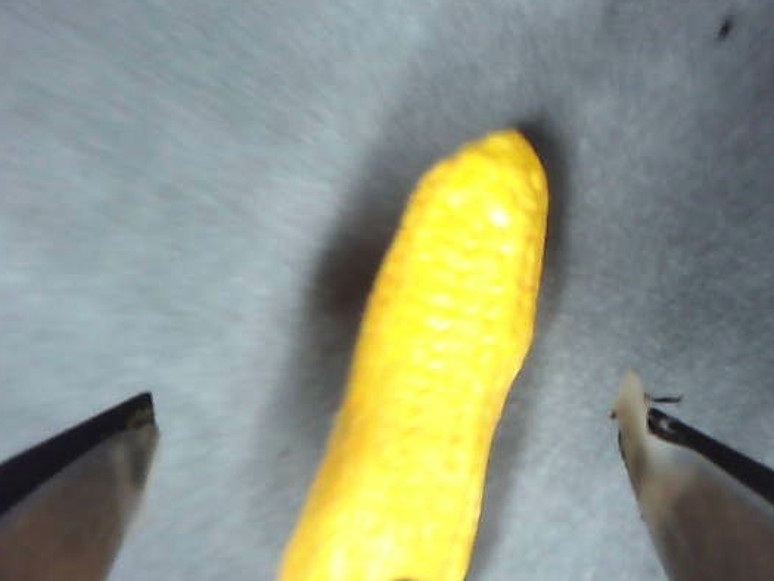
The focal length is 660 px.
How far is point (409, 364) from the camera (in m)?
0.141
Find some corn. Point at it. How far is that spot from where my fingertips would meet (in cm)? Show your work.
Where the fingertips would meet: at (394, 412), depth: about 13.4 cm
Corn: at (435, 376), depth: about 14.0 cm
Forward = object depth - fingertip depth = 14.0 - 13.4 = 0.6 cm
Right of the fingertips: about 0.9 cm
Down from the fingertips: about -0.6 cm
Distance = sqrt(forward^2 + right^2 + down^2) = sqrt(0.6^2 + 0.9^2 + (-0.6)^2) = 1.2 cm
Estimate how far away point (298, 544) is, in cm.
15.1
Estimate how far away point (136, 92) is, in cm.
17.5
